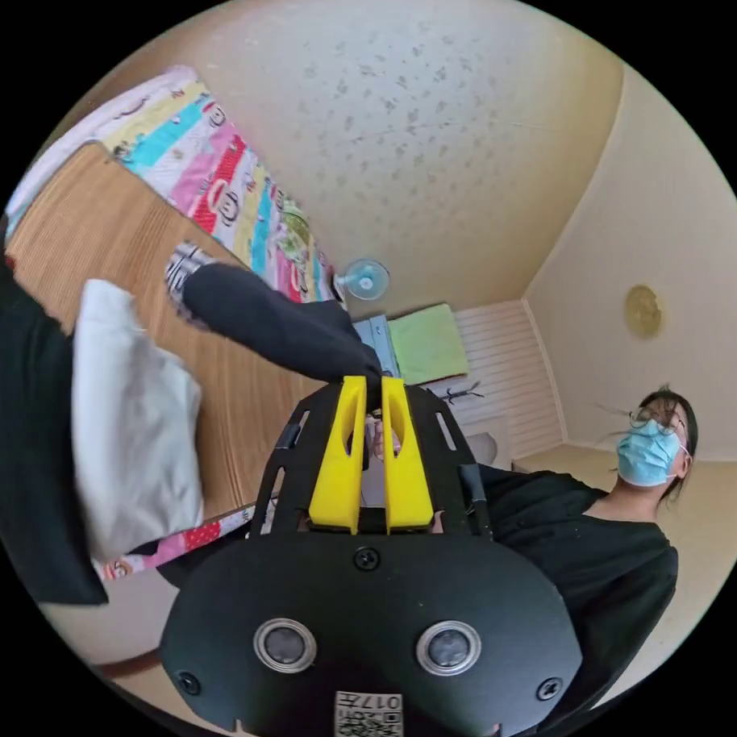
The surface at (569, 319) vs the surface at (538, 349), which is nearer the lens? Tell me briefly.
That would be the surface at (569, 319).
How far is the surface at (535, 332) from where the picture was taken, in metres? Tell me briefly.
About 3.03 m.
Range to the surface at (293, 199), in metres? Tell me briefly.
Depth: 1.29 m.
For my depth test, please say which of the surface at (464, 415) and the surface at (239, 230) is the farther object. Tell me briefly.
The surface at (464, 415) is more distant.
How far off is the surface at (535, 332) from the surface at (239, 230), in metres? Tell me briefly.
Roughly 3.94 m.
Would the surface at (222, 439) be more than 1 m from the camera in this shot?
No.
